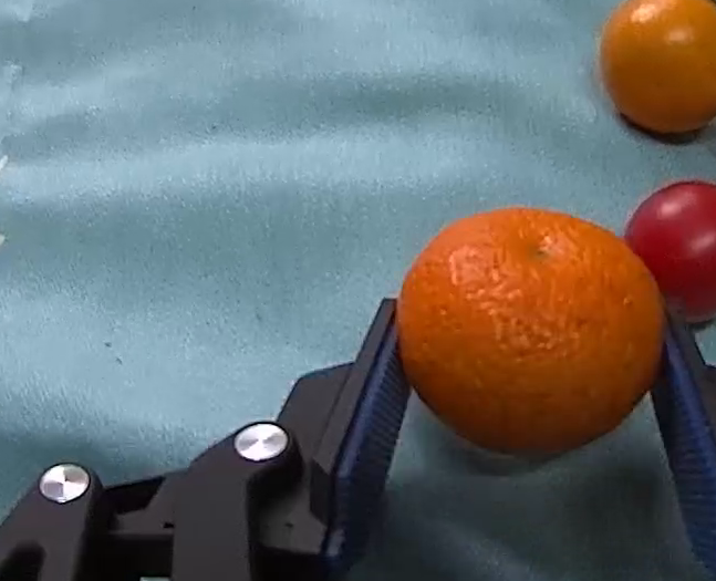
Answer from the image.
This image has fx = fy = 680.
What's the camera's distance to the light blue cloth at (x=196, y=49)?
7.2 in
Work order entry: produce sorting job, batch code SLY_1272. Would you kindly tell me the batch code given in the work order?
The batch code is SLY_1272.
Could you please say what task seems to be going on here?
A gripper seems to be picking up or placing a piece of fruit on a cloth-covered surface.
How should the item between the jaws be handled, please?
Gently, without squeezing too hard.
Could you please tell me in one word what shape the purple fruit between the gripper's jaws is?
Orange-coloured
